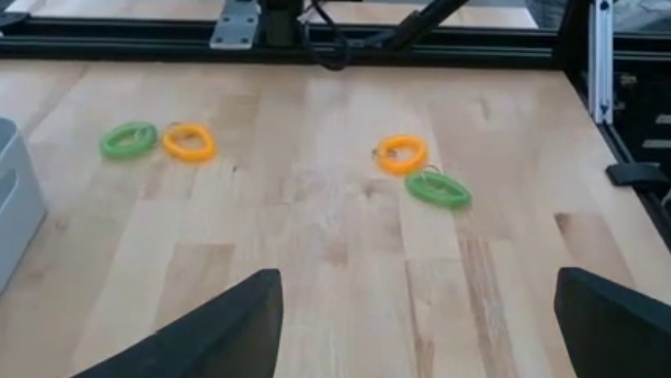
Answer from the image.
- the point at column 194, row 252 depth from viewpoint: 41 centimeters
- the point at column 457, row 33 depth from viewpoint: 65 centimeters
- the point at column 495, row 22 depth from viewpoint: 70 centimeters
- the point at column 359, row 217 depth from viewpoint: 44 centimeters
- the point at column 431, row 46 depth from viewpoint: 63 centimeters
- the point at column 390, row 258 depth from viewpoint: 41 centimeters
